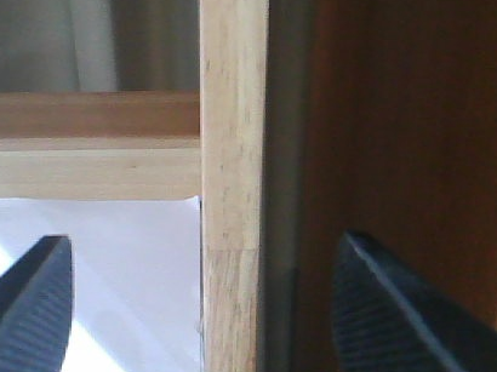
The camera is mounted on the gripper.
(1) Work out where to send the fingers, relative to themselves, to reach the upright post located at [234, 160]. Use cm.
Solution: 0.7 to the right, 1.9 up, 1.5 forward
